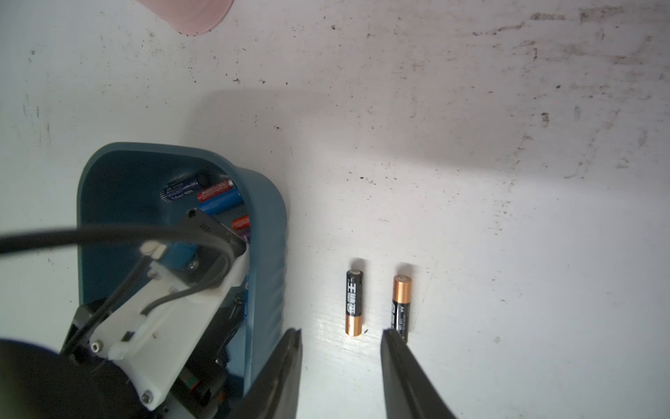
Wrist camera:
Relative to my gripper, is the blue battery located at (229, 199) on the left or the right? left
Measured only along the gripper's pointing direction, how far away from the fingertips is the black-and-copper battery located at (354, 275)? (in inches) Digits only. 3
The black-and-copper battery located at (354, 275) is on the left or the right of the end effector? right
How far is the blue battery located at (229, 199) beyond where the jaws currently end, along the gripper axis? (in inches) Digits only. 5
